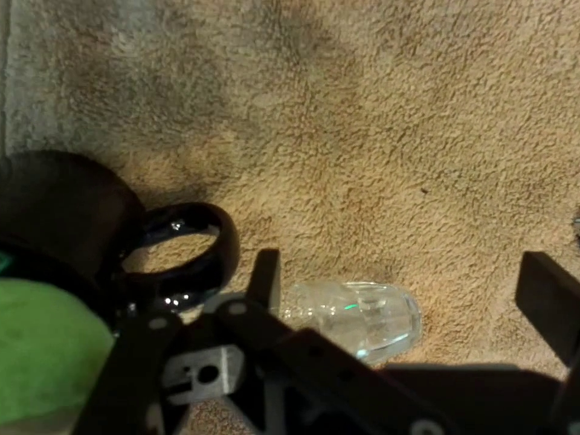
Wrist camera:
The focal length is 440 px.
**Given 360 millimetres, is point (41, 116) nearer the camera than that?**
Yes

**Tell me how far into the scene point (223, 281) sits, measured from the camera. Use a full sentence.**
The photo places point (223, 281) at a depth of 159 millimetres.

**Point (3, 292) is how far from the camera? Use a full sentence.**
The photo places point (3, 292) at a depth of 105 millimetres.

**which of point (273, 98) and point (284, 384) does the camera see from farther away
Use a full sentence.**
Of point (273, 98) and point (284, 384), the one sitting further away is point (273, 98).

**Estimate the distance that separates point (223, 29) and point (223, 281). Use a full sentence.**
The distance separating point (223, 29) and point (223, 281) is roughly 108 millimetres.

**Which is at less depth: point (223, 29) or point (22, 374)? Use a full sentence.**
For point (223, 29) versus point (22, 374), closer to the camera is point (22, 374).

